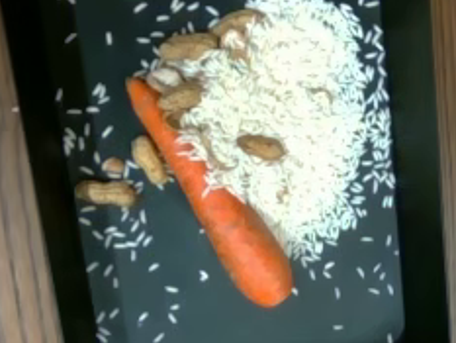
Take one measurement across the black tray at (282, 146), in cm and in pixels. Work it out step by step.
Real span ≈ 20.6 cm
Opposite edges: (32, 164), (438, 135)
Apparent span = √((438 - 32)² + (164 - 135)²) = 407 px
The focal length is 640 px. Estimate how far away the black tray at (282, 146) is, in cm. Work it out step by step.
Distance from the camera = focal length × real span / apparent span = 640 × 20.6 / 407 = 32.4 cm
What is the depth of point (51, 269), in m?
0.312
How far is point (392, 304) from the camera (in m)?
0.353
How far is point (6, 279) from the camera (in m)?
0.316
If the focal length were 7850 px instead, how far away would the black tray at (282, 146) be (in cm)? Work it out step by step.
Distance from the camera = focal length × real span / apparent span = 7850 × 20.6 / 407 = 397.3 cm
